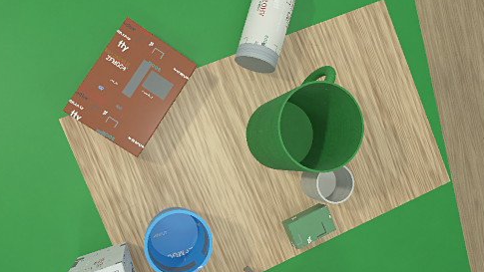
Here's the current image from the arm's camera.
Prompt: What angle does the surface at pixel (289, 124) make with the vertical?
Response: 90 degrees

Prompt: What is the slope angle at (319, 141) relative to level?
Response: 90 degrees

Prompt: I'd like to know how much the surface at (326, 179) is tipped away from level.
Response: 0 degrees

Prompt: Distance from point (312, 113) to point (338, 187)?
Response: 10 cm

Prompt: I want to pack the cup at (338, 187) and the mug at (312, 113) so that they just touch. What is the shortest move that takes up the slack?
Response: 1 cm

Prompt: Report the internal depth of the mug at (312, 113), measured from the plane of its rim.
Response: 10 cm

